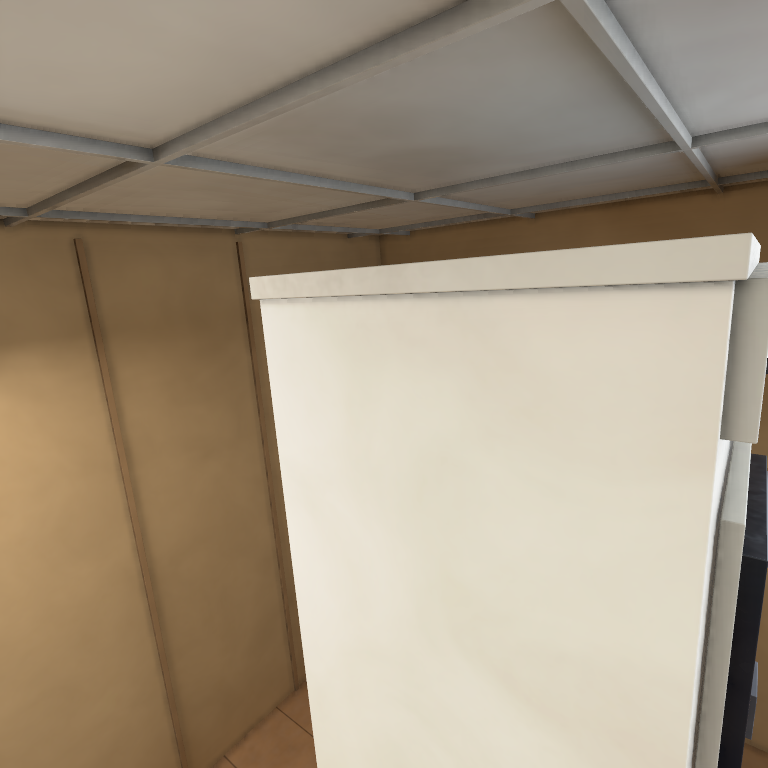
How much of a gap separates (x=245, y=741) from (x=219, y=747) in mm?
150

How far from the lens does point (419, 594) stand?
76.1 centimetres

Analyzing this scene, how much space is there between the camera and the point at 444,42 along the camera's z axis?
522 mm

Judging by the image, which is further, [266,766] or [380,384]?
[266,766]

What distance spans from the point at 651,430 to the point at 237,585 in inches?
95.54

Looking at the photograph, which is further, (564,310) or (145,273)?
(145,273)

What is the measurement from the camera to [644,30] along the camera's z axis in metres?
0.577

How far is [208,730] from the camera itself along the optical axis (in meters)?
2.374

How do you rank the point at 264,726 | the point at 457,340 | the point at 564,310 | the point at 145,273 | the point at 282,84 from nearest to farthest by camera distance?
the point at 564,310
the point at 457,340
the point at 282,84
the point at 145,273
the point at 264,726

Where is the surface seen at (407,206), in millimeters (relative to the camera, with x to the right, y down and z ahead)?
(96, -722, 1895)

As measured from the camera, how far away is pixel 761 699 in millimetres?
2262

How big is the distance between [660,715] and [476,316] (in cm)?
52.5

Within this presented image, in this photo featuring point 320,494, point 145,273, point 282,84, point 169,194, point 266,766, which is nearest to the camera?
point 282,84

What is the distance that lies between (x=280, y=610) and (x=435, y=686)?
2.174 meters

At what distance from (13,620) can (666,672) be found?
2.086 meters

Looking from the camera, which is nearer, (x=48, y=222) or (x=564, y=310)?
(x=564, y=310)

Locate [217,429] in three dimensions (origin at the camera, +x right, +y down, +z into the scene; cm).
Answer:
(-80.9, 22.1, 226.4)

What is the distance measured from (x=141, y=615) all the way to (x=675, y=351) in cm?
233.7

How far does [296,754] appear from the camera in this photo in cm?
244.5

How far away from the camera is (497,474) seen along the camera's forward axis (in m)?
0.621

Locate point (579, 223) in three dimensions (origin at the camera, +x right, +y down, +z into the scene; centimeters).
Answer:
(97.0, -79.7, 231.1)

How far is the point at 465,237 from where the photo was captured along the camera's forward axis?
8.869 feet

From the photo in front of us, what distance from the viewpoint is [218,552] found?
2.329m
